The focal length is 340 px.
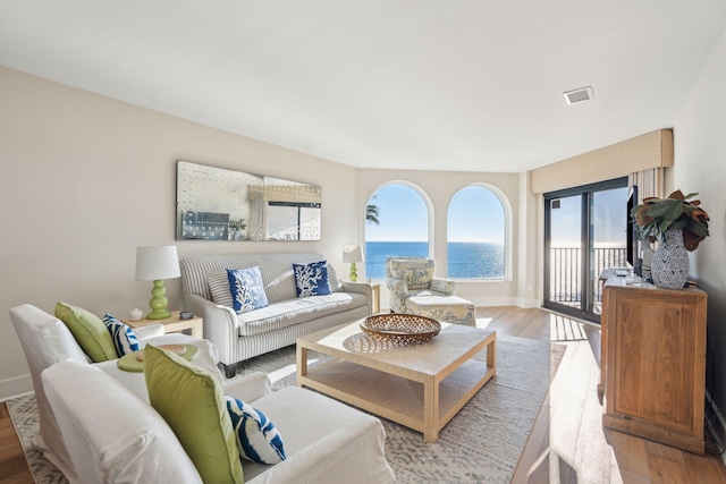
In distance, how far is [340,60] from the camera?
2275mm

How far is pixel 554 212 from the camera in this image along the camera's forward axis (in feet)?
17.8

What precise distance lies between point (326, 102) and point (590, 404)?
3128 mm

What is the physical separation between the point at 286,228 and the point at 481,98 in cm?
274

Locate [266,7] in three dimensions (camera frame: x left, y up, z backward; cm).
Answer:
(51, 125, -179)

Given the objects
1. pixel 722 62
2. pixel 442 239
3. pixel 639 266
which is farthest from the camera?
pixel 442 239

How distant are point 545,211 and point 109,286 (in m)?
5.89

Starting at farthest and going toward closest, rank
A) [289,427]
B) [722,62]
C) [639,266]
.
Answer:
[639,266] > [722,62] > [289,427]

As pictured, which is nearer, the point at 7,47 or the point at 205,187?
the point at 7,47

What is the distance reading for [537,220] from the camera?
18.4ft

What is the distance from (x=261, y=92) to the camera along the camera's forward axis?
278cm

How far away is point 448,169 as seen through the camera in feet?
18.5

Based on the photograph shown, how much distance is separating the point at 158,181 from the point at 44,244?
1.00m

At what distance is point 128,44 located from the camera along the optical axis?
2127 millimetres

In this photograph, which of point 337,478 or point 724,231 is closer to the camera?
point 337,478

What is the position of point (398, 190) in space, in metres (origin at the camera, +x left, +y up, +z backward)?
(-0.66, 0.95, -6.26)

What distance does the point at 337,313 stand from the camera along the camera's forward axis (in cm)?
380

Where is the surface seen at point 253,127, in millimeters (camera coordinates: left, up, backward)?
(1183, 1238, -3643)

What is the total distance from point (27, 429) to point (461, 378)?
2862 mm

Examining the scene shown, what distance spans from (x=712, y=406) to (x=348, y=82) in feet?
10.6

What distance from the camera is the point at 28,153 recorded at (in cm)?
251

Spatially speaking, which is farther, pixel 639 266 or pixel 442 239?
pixel 442 239

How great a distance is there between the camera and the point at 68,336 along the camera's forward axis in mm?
1480
